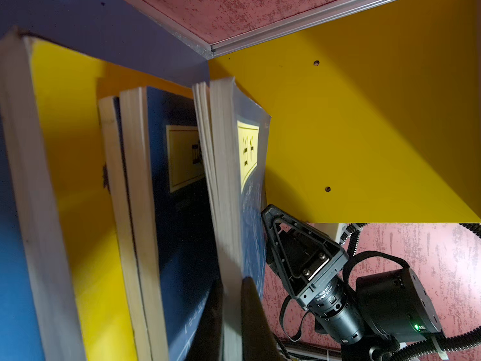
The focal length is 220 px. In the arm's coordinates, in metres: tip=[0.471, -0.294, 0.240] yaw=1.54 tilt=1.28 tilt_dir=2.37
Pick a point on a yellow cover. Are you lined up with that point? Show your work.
Yellow cover: at (59, 141)
Where the gripper would land if it went straight down: (173, 287)
Offset right in the image ≈ -0.055 m
Offset up in the image ≈ 0.051 m
Image right, in the arm's axes = (cos(yaw), sin(yaw)) = (cos(1.54), sin(1.54)) = (0.031, 1.000)
Image up, in the arm's axes = (-sin(yaw), cos(yaw)) = (-1.000, 0.031)
Move = offset right * image right + offset up * image up = -0.055 * (0.031, 1.000) + 0.051 * (-1.000, 0.031) = (-0.053, -0.053) m
New position = tip + move = (0.471, -0.294) + (-0.053, -0.053) = (0.418, -0.347) m
Distance to move = sqrt((-0.053)^2 + (-0.053)^2) = 0.075 m
Lined up (within 0.02 m)? 0.075 >= 0.02, so no
